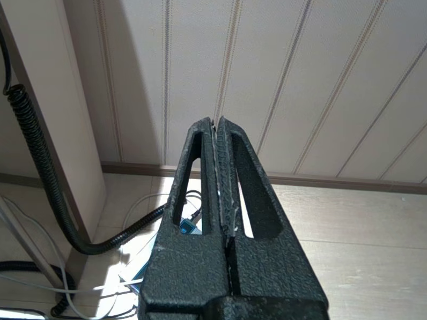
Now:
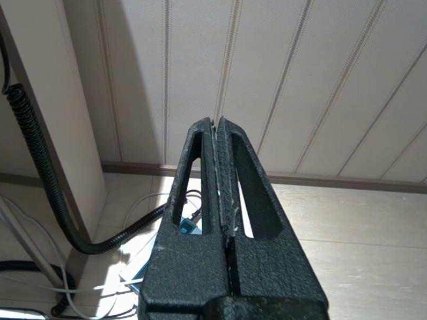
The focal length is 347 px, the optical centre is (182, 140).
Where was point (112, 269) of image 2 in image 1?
[112, 270]
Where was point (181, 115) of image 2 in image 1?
[181, 115]
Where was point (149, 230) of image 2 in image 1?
[149, 230]
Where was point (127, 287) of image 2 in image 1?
[126, 287]
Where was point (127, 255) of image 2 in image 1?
[127, 256]
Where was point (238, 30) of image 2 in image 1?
[238, 31]
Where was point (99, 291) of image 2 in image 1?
[99, 291]
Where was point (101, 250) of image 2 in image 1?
[100, 250]
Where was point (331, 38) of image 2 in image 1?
[330, 39]
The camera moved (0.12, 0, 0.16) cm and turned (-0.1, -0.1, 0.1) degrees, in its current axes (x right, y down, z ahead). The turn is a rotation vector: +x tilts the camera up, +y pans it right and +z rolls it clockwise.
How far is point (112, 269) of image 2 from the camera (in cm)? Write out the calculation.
Match in image 1: (112, 270)
Lens distortion: small
With the camera's turn undone = (112, 270) rotated by (0.1, 0.1, -0.1) degrees = (113, 269)
Parallax in x = 113 - 112 = 1 px, too small to triangulate
Depth ≈ 83.2 cm
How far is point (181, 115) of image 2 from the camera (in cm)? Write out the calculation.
Match in image 1: (181, 115)
Lens distortion: small
With the camera's turn undone = (181, 115) rotated by (0.1, 0.1, -0.1) degrees = (182, 114)
Parallax in x = 182 - 181 = 1 px, too small to triangulate
Depth ≈ 81.5 cm
